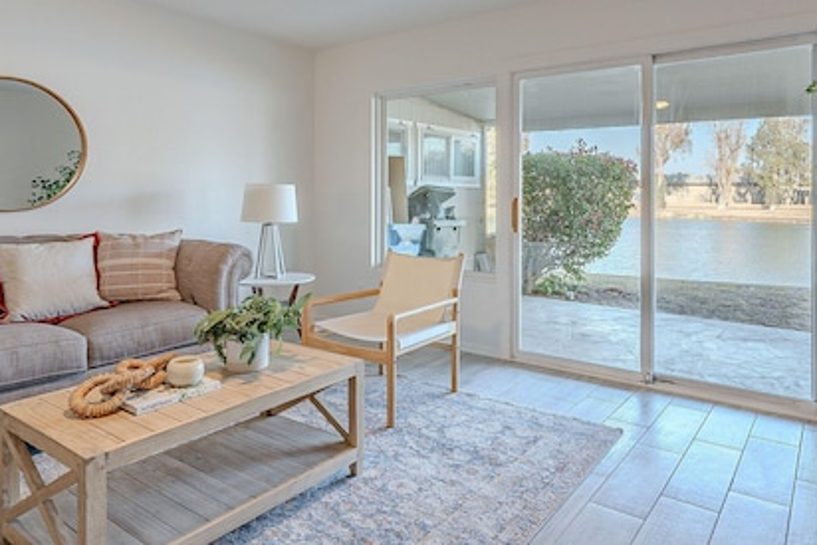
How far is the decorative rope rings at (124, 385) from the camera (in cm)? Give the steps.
Opposite edges: (69, 412), (174, 356)
Actual span ≈ 37.7 cm
Apparent span = sqrt((174 - 69)^2 + (412 - 356)^2) = 119 px
Focal length ≈ 550 px
Depth = focal length * actual span / apparent span = 550 * 37.7 / 119 = 174.2 cm
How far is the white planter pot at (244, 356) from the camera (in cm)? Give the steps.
Opposite edges: (223, 353), (270, 353)
Actual span ≈ 17.7 cm
Apparent span = 270 - 223 = 47 px
Depth = focal length * actual span / apparent span = 550 * 17.7 / 47 = 207.1 cm
